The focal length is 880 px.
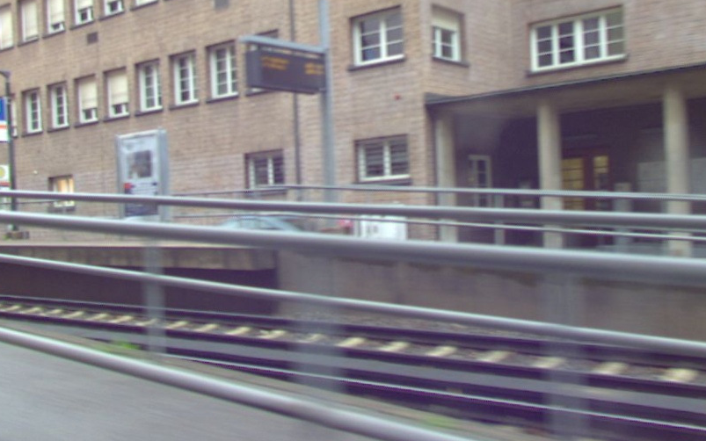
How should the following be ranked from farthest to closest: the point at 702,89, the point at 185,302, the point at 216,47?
the point at 216,47 → the point at 702,89 → the point at 185,302

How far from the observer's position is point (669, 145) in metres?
22.6

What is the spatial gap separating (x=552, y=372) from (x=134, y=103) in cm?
2200

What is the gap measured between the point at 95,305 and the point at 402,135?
8.91 metres

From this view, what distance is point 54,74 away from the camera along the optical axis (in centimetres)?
3095

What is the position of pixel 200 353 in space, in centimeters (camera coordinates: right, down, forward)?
(-165, 141, 941)

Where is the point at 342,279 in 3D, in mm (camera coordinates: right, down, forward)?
(-165, 831, 12575)

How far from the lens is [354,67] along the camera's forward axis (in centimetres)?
2297

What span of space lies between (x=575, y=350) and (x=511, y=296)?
1769 millimetres

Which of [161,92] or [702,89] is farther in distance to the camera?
[161,92]

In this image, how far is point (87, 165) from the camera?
1178 inches

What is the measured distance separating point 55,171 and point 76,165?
1250mm

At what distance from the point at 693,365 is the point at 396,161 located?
17.1 meters

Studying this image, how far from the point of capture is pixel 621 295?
10106 mm

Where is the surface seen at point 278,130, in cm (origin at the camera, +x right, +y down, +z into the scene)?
(-212, -245, 2439)

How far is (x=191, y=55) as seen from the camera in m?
26.8

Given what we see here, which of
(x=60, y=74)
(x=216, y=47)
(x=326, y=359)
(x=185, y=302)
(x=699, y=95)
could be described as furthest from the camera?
(x=60, y=74)

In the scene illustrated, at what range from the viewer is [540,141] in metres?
24.7

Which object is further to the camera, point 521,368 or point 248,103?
point 248,103

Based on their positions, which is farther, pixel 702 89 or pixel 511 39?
pixel 511 39

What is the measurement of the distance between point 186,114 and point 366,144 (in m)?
6.78

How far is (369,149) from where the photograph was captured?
73.6ft

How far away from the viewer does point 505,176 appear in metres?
24.6
